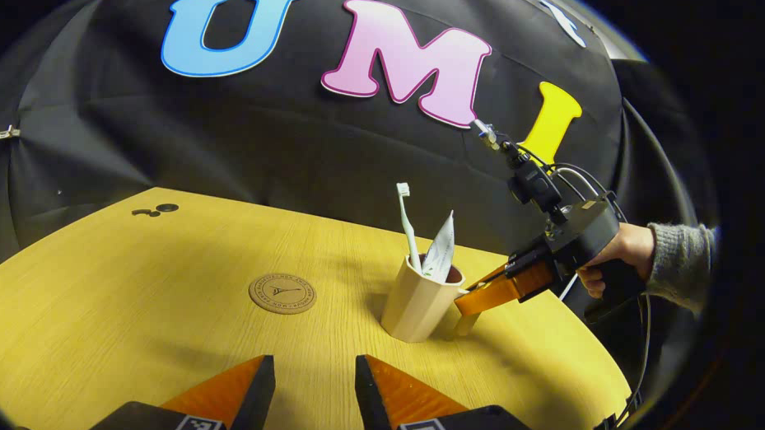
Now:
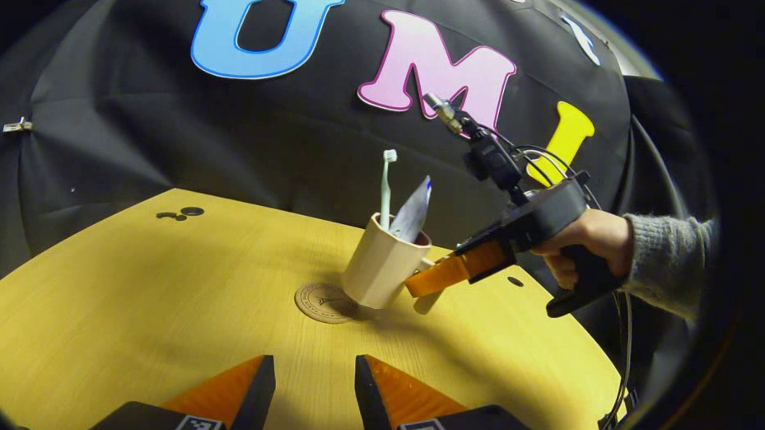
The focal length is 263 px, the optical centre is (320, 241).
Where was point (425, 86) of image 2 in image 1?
[391, 71]
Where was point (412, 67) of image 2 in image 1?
[377, 52]
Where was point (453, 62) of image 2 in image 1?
[421, 45]
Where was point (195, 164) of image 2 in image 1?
[172, 162]
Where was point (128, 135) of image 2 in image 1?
[109, 138]
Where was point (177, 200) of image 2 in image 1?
[154, 198]
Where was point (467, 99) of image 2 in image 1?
[438, 81]
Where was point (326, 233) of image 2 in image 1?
[300, 225]
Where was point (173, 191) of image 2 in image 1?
[153, 190]
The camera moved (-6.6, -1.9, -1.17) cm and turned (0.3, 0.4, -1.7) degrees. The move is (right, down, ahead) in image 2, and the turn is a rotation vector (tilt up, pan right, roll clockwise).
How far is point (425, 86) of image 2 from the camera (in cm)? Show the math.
In image 1: (391, 71)
Lens distortion: too large to triangulate
Estimated depth: about 44.4 cm
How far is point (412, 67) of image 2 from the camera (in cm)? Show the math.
In image 1: (377, 52)
Lens distortion: too large to triangulate
Estimated depth: about 41.9 cm
